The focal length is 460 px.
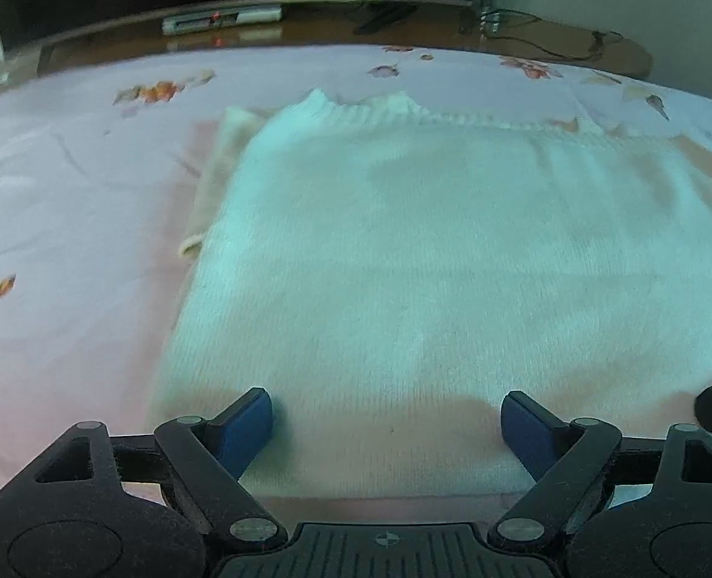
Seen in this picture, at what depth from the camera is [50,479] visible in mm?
71

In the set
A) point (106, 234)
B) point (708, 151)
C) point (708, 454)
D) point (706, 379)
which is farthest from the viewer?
point (708, 151)

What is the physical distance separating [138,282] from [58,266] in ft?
0.20

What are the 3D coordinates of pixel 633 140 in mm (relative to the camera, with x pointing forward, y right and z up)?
(313, 228, 124)

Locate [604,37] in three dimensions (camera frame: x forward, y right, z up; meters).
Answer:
(0.893, 0.611, 0.637)

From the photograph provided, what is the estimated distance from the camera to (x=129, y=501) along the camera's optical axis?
6.3cm

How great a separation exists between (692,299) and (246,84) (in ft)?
1.28

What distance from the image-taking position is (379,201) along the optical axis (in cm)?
24.2

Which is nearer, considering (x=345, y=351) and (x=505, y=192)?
(x=345, y=351)

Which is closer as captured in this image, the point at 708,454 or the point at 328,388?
the point at 708,454

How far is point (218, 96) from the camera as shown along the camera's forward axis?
1.198 feet

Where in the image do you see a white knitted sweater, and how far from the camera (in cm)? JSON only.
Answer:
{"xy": [449, 264], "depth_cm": 20.9}

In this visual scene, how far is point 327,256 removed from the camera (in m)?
0.21

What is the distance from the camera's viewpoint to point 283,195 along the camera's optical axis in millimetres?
245

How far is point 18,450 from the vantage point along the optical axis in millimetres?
141

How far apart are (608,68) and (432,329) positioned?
2.818 feet

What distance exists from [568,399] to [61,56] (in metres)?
1.27

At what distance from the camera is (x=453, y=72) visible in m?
0.41
